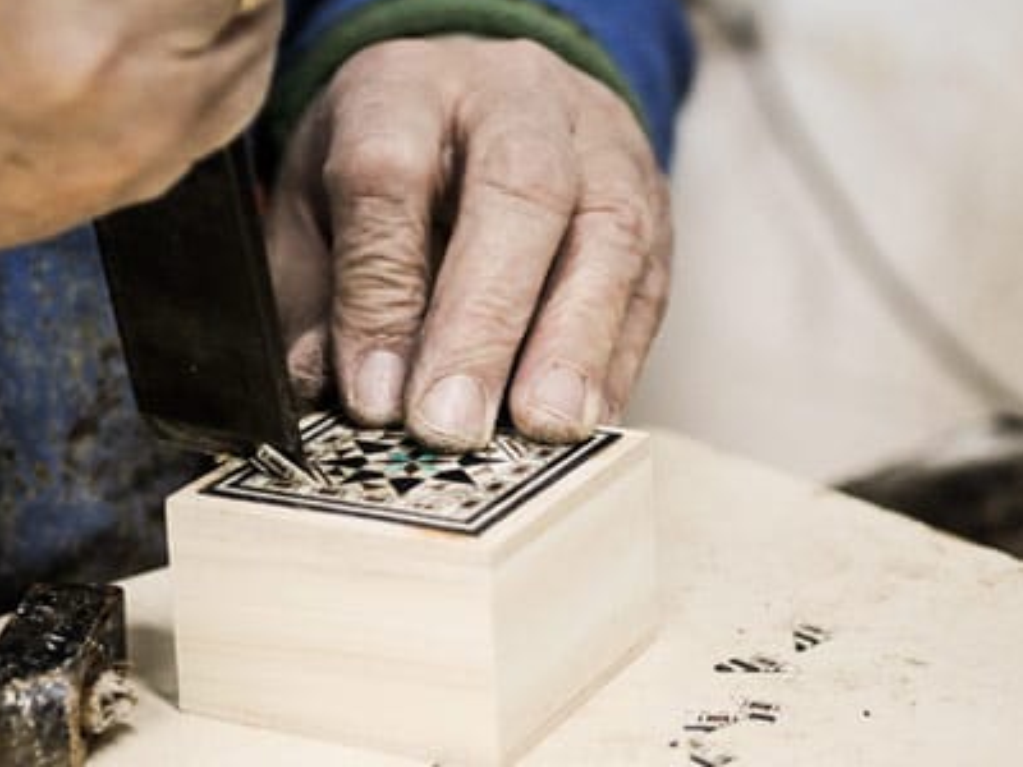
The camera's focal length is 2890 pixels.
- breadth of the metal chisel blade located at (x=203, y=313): 3.9cm
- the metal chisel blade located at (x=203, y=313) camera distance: 71.7cm
